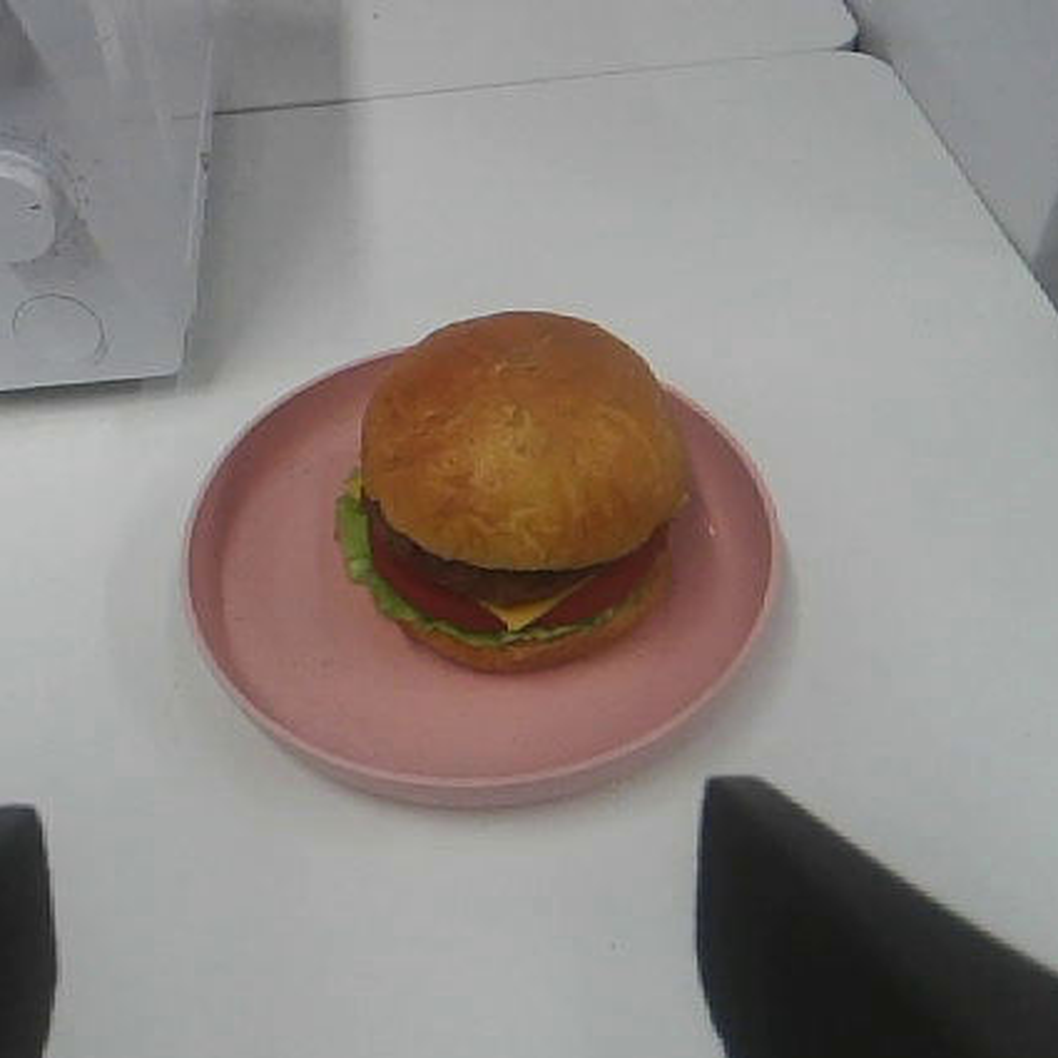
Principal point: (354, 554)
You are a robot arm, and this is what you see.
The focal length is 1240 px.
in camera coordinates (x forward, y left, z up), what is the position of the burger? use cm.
(36.8, -4.8, 1.9)
